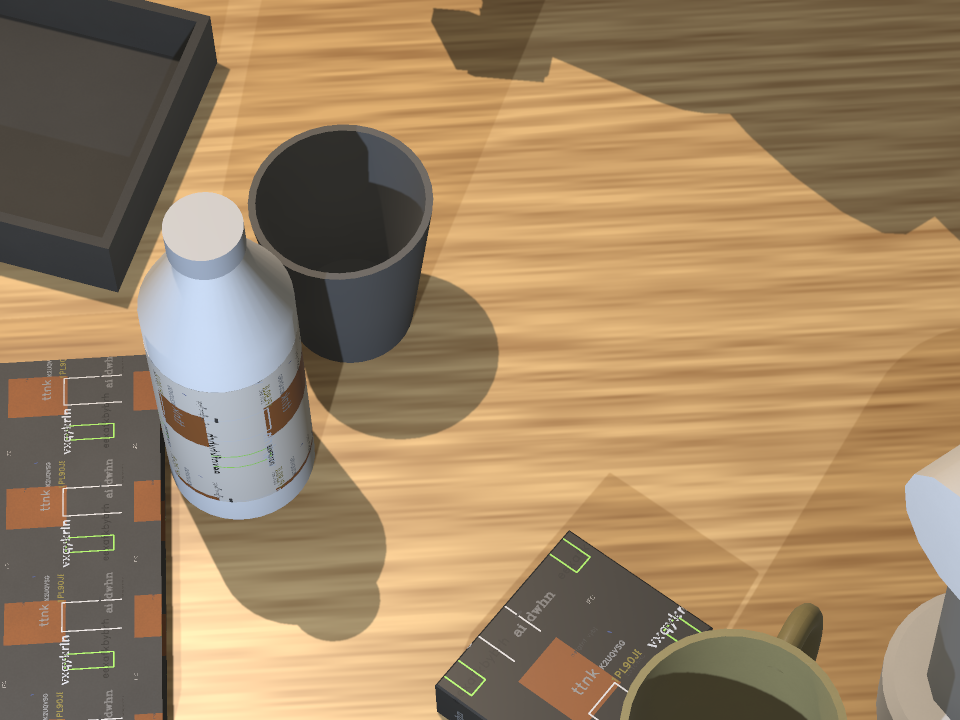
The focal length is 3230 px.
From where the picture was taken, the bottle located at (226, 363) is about 1.21 m away.
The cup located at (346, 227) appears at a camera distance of 1.36 m.
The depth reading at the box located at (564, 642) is 1.25 m.
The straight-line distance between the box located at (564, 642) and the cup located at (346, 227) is 0.21 m.
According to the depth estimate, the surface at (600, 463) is 1.32 m from the camera.
